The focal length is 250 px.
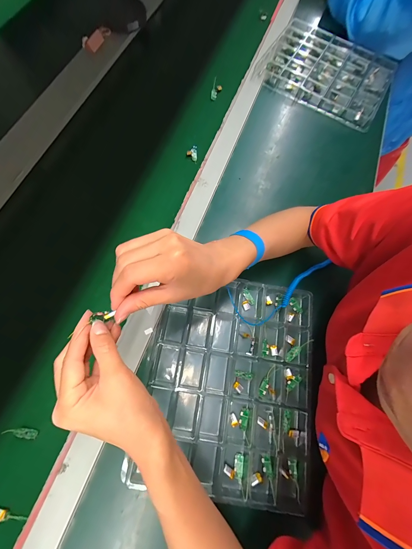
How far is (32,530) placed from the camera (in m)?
0.299

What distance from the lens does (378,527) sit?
0.567 ft

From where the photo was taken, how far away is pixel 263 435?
1.143 feet

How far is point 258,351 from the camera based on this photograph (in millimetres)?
381

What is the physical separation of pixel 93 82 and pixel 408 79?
830 millimetres

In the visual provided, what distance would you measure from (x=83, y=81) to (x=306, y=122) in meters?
0.533

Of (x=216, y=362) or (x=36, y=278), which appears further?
(x=36, y=278)

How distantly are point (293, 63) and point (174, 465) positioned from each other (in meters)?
0.791

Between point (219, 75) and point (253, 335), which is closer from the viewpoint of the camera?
point (253, 335)

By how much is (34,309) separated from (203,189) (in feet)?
2.512

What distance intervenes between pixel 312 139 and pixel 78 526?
0.772 metres

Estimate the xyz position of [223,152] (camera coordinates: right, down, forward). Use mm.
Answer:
(35, -250, 503)

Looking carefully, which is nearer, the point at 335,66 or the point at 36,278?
the point at 335,66

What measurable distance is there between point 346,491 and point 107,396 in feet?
0.778

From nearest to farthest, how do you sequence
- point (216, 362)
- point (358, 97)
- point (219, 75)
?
point (216, 362) < point (358, 97) < point (219, 75)

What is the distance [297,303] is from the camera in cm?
40.7

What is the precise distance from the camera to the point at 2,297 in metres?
0.797

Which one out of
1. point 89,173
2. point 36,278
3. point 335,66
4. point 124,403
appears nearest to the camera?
point 124,403

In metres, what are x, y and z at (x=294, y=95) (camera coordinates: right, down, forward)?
(0.206, -0.414, 0.569)

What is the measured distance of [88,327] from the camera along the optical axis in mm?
229

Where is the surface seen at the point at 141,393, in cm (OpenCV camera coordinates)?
(-5.7, 10.5, 21.7)

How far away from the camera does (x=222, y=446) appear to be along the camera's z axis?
1.059 ft

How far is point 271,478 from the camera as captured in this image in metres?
0.323
